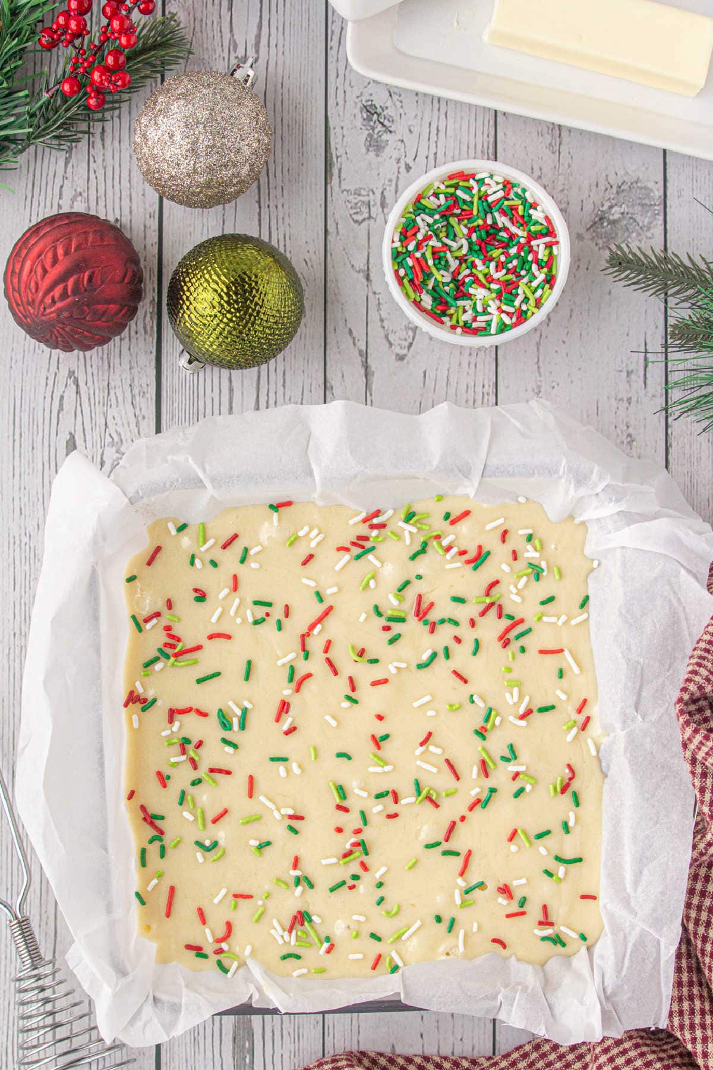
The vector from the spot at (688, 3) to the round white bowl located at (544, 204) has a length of 4.3 in.
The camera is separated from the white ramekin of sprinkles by 25.2 in.
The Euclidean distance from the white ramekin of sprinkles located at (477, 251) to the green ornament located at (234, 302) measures 4.4 in.
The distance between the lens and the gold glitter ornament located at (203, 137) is 23.7 in.
